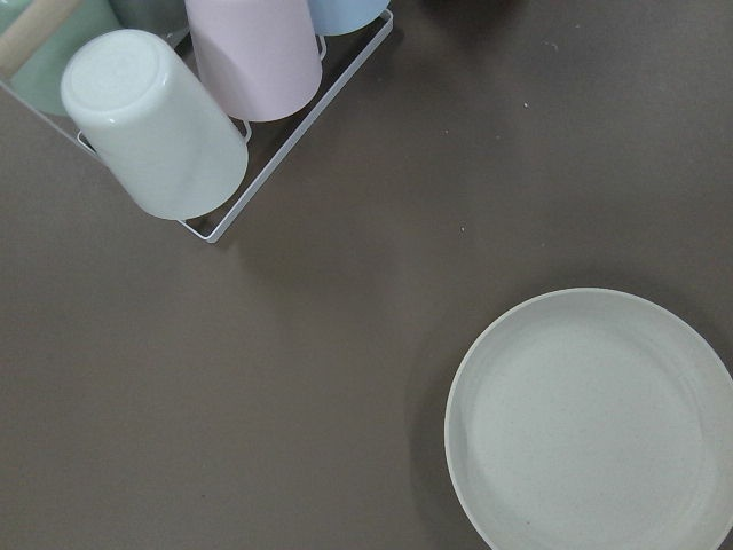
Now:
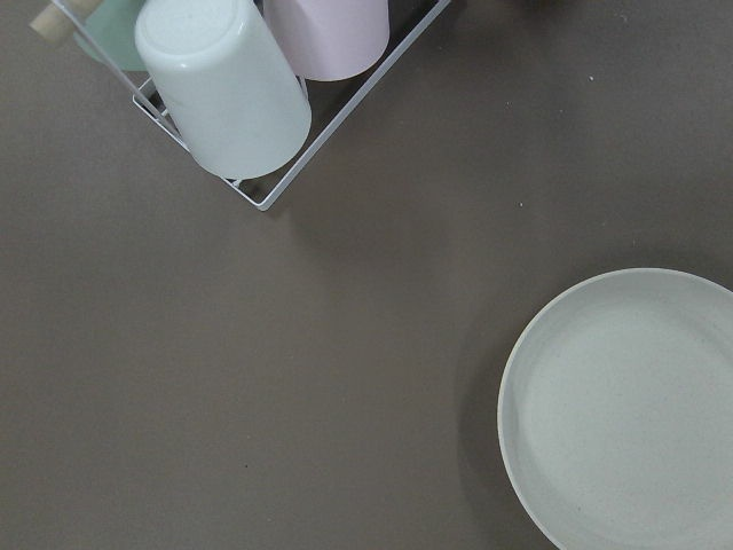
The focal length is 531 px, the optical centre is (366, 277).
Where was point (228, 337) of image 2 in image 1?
[180, 370]
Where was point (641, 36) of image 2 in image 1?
[572, 62]
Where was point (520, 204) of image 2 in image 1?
[462, 229]
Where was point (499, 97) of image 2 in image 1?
[439, 126]
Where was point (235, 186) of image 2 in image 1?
[181, 221]
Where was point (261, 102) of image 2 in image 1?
[193, 149]
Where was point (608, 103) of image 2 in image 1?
[543, 128]
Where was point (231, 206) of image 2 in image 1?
[179, 240]
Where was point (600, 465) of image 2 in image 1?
[546, 480]
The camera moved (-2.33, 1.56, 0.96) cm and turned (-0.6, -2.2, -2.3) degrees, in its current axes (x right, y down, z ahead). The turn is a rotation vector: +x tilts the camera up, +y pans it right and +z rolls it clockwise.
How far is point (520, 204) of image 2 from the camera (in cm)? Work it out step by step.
In image 1: (462, 229)
Lens distortion: small
Corrected for the turn = (462, 229) rotated by (0.6, 2.2, 2.3) degrees = (485, 227)
Shift in x = 485 − 520 = -35 px
Pixels from centre = 485 − 366 = 119 px
Depth = (focal length × move right − pixels from centre × move ahead) ÷ shift = (531 × (-2.33) − 119 × 0.96) ÷ (-35) = (-1237.23 − 114.24) ÷ (-35) = -1351.47 ÷ (-35) = 38.6 cm
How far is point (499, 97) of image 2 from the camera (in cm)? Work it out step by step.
In image 1: (439, 126)
Lens distortion: small
Corrected for the turn = (439, 126) rotated by (0.6, 2.2, 2.3) degrees = (466, 122)
Shift in x = 466 − 499 = -33 px
Pixels from centre = 466 − 366 = 100 px
Depth = (focal length × move right − pixels from centre × move ahead) ÷ shift = (531 × (-2.33) − 100 × 0.96) ÷ (-33) = (-1237.23 − 96) ÷ (-33) = -1333.23 ÷ (-33) = 40.4 cm
